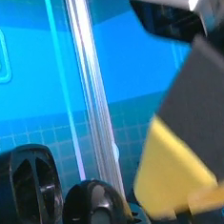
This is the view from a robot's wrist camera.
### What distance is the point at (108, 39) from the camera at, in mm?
898 mm from the camera.

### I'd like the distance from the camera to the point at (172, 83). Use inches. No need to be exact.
6 in, roughly.

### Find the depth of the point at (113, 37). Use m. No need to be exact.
Looks like 0.89 m.

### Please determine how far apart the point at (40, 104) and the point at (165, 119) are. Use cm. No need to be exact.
That's roughly 69 cm.

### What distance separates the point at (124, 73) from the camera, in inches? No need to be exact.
Approximately 35 in.

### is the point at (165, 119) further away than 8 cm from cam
Yes.

